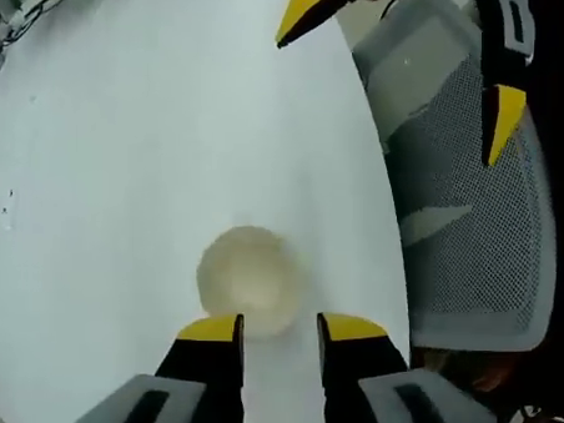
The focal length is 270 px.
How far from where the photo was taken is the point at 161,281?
26.8 centimetres

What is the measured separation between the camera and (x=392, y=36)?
0.293 metres

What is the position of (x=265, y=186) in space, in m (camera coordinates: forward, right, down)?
(0.297, -0.019, -0.028)

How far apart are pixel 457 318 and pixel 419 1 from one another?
39.3cm

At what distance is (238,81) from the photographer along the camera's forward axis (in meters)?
0.323

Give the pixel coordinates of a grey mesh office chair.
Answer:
(473, 206)

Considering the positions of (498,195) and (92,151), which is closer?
(498,195)

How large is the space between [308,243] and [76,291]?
303 mm

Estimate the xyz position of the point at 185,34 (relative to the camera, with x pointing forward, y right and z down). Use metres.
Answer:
(0.341, -0.159, -0.287)

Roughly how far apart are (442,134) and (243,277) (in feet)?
0.880

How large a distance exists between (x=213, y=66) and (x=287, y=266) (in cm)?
30.2

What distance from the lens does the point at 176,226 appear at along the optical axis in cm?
28.2

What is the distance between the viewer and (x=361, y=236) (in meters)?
0.292

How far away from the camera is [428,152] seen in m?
0.282

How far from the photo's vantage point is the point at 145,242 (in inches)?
10.84

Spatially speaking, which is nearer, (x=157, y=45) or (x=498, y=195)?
(x=498, y=195)

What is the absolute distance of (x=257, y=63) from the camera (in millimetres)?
331
